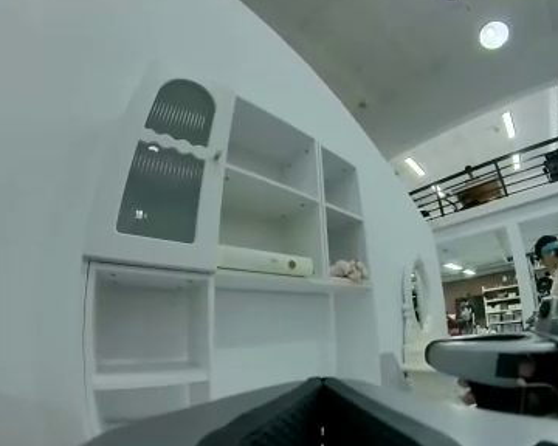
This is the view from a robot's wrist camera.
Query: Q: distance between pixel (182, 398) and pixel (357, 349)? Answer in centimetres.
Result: Roughly 73.3 cm.
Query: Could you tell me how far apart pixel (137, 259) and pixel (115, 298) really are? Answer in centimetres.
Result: Roughly 26.0 cm.
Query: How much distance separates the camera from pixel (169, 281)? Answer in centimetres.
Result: Roughly 55.4 cm.
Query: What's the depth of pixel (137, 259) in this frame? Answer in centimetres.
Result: Roughly 45.8 cm.
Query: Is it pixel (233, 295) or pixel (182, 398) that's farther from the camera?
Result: Pixel (233, 295).
